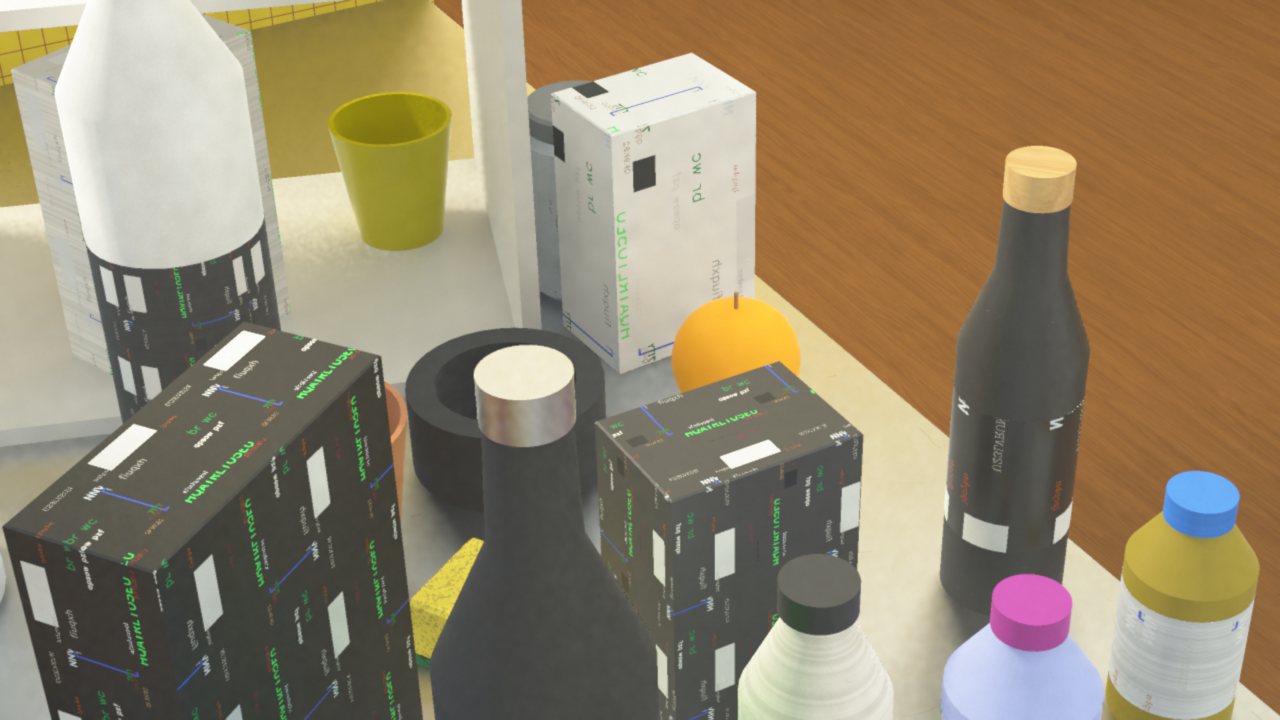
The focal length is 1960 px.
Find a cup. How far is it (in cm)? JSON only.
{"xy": [394, 174], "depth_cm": 120.1}
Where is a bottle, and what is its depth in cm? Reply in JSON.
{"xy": [1183, 607], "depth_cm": 83.2}
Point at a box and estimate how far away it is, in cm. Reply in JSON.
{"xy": [722, 520], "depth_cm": 79.2}
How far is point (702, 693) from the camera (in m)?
0.84
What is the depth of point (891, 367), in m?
2.24
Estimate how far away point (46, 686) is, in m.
0.71
